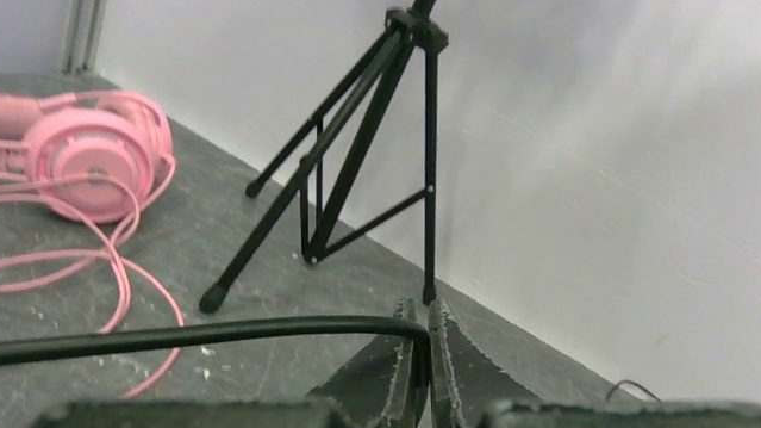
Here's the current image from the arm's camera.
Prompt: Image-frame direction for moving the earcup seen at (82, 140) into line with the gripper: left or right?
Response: right

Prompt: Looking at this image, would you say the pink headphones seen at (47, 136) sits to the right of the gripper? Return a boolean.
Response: false

